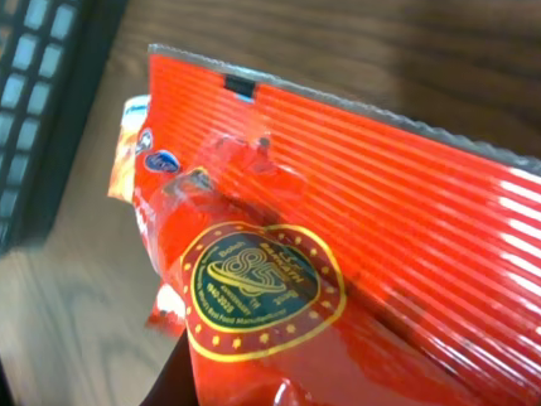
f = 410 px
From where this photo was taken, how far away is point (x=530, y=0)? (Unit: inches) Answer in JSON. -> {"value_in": 5.9}
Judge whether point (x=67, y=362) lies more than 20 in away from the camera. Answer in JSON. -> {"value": false}
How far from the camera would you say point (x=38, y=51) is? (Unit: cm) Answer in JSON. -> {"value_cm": 33.9}
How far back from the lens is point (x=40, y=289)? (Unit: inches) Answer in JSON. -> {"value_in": 16.8}
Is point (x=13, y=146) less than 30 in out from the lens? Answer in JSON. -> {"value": true}
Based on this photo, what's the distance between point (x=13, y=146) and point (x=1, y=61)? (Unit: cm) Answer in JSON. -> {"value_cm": 7.7}
